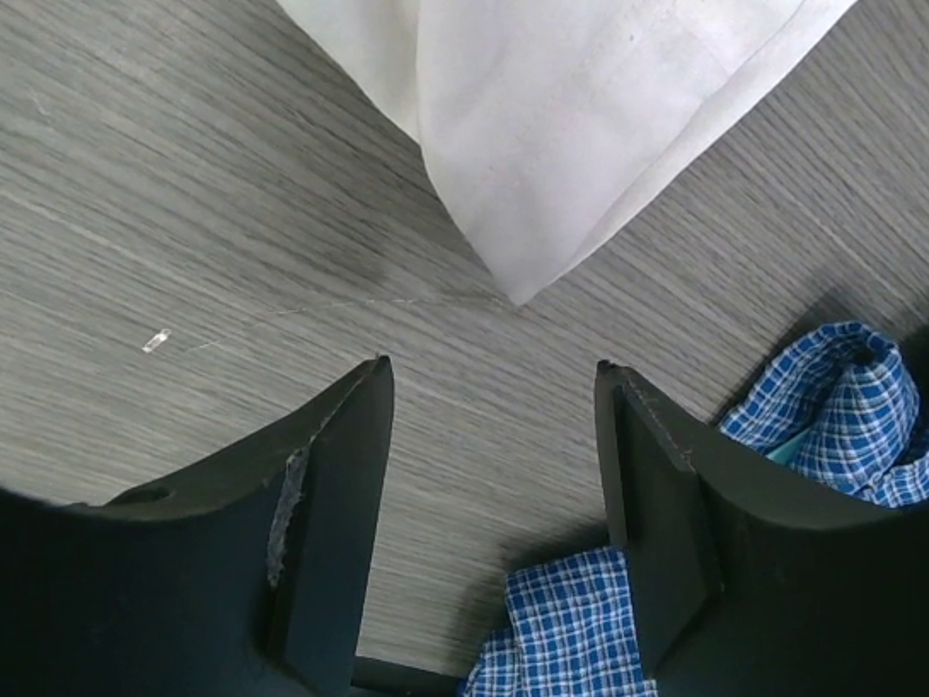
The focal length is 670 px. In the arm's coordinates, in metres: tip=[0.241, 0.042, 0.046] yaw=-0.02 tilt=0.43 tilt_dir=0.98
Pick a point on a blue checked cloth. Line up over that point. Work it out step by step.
Blue checked cloth: pixel (834, 408)
Going straight down, the gripper lands at: (468, 300)
Offset right in the image ≈ 0.104 m
Offset up in the image ≈ -0.036 m
Image right, in the arm's axes = (cos(yaw), sin(yaw)) = (cos(-0.02), sin(-0.02)) = (1.000, -0.020)
Image up, in the arm's axes = (-sin(yaw), cos(yaw)) = (0.020, 1.000)
Move = offset right * image right + offset up * image up = 0.104 * (1.000, -0.020) + (-0.036) * (0.020, 1.000) = (0.103, -0.038) m
Target = tip + move = (0.241, 0.042) + (0.103, -0.038) = (0.344, 0.004) m
Length of the move = sqrt(0.103^2 + (-0.038)^2) = 0.110 m
Lined up to begin with (within 0.02 m)? 0.110 >= 0.02, so no
